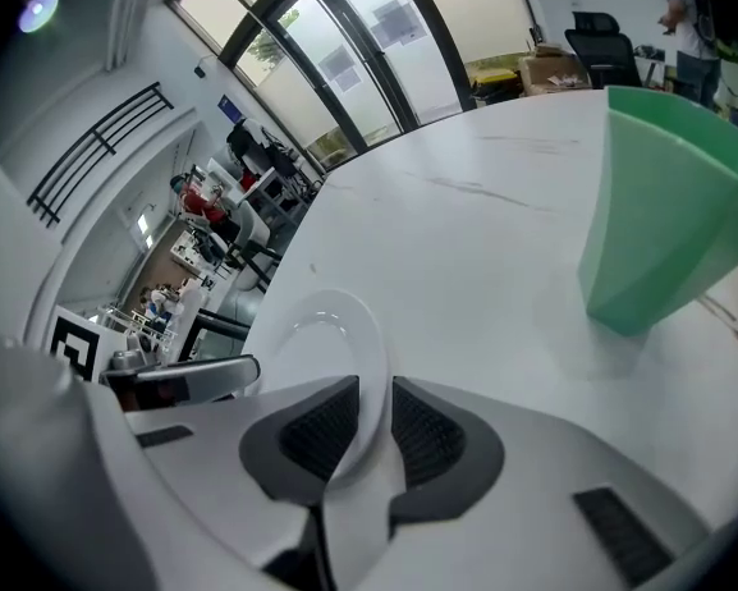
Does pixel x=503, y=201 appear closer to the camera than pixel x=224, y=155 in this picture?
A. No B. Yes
B
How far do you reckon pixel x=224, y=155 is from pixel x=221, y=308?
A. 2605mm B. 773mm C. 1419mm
A
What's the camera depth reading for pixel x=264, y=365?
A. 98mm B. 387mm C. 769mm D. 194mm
D
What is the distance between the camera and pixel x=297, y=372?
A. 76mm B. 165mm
B
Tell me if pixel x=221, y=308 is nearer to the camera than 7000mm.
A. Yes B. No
A
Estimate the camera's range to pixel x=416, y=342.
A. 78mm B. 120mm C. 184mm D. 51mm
B
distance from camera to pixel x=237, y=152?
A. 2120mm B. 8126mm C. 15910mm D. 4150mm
A
